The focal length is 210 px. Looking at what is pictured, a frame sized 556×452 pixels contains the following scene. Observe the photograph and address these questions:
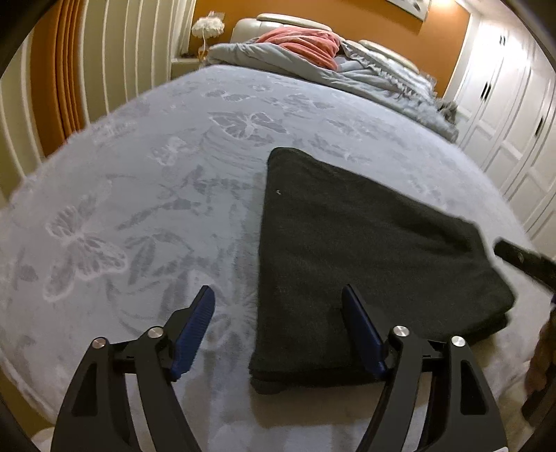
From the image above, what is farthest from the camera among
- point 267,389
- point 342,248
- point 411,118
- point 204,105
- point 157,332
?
point 411,118

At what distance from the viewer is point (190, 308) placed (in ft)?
0.294

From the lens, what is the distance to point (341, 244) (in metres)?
0.157

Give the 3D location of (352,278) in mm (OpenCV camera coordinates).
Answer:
(50, 32, 140)

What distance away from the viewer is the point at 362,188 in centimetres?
20.3

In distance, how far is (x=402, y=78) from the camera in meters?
1.050

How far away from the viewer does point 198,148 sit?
0.809ft

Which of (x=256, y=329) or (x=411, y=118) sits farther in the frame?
(x=411, y=118)

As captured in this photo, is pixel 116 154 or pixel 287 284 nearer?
pixel 287 284

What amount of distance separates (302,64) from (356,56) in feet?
1.870

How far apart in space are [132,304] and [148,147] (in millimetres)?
214

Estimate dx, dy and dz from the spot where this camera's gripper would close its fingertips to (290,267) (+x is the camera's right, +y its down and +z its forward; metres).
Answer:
(0.007, -0.013, 0.006)

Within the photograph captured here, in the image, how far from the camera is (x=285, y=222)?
0.162m

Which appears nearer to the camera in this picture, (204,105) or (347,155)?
(347,155)

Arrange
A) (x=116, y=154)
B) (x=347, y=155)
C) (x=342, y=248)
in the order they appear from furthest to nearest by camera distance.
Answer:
(x=347, y=155) → (x=116, y=154) → (x=342, y=248)

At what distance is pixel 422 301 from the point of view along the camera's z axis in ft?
0.446

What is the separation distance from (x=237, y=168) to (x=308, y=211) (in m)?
0.109

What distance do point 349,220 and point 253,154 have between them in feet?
0.512

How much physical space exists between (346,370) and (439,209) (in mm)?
342

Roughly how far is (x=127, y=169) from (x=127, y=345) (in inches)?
8.34

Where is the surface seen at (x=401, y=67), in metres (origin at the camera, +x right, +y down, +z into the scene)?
(0.964, -1.309, 1.112)

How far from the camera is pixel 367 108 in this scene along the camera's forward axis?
733 mm

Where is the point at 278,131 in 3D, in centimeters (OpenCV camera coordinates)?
(-0.2, -16.7, 32.8)

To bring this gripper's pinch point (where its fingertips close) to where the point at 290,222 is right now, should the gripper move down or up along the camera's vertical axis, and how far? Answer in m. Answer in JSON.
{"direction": "up", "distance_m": 0.043}

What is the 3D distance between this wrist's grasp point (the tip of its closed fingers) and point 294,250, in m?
0.029

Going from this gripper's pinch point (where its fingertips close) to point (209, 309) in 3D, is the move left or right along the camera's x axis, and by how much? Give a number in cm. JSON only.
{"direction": "left", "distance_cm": 3.8}

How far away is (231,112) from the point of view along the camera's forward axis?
35.7 cm
